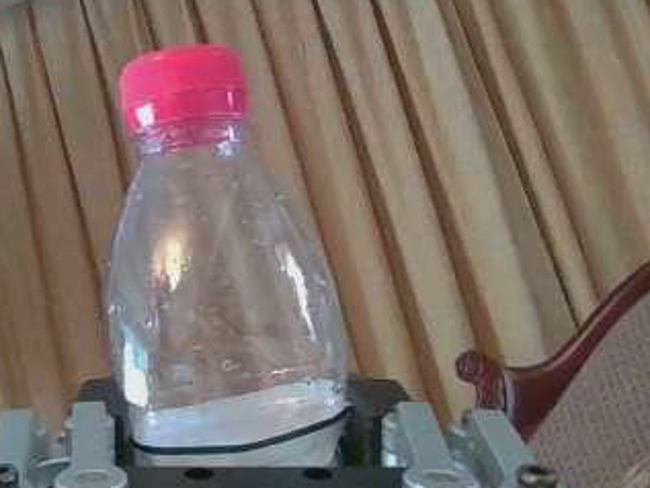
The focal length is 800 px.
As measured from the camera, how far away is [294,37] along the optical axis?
2284 mm

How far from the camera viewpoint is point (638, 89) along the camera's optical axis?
213.1cm

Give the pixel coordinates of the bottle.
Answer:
[228,271]

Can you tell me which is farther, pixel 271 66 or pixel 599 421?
pixel 271 66

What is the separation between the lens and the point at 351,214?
2214mm

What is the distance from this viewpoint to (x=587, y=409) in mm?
1555

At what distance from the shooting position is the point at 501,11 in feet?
7.19

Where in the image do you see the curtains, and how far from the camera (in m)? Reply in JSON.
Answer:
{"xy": [476, 85], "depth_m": 2.164}

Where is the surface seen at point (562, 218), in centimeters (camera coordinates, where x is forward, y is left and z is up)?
(212.3, -58.6, 6.7)

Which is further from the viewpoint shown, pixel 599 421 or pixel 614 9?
pixel 614 9

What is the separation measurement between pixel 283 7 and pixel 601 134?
916mm

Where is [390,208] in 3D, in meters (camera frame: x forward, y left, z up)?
(2.180, -0.167, 0.097)

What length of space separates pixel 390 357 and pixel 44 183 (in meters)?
1.17

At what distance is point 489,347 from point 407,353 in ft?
0.68

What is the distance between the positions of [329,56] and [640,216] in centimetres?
90.0

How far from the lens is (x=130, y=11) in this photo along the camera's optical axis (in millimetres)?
2381

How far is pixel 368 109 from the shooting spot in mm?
2206

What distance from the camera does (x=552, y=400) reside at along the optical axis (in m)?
1.60

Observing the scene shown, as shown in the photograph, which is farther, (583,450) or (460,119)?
(460,119)
